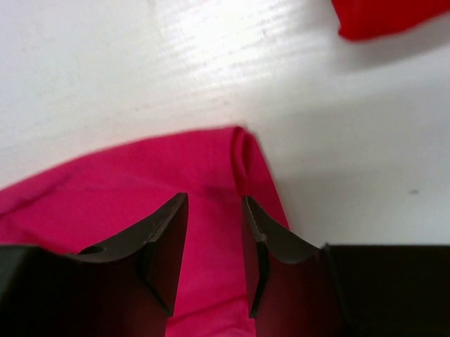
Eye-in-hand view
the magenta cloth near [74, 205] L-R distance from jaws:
Left 11.7cm
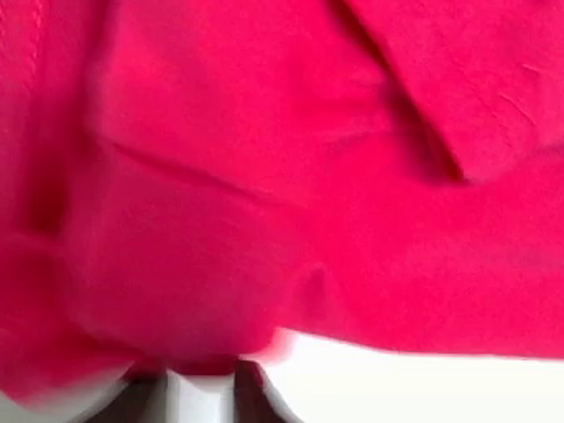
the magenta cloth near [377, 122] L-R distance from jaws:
Right 4.4cm
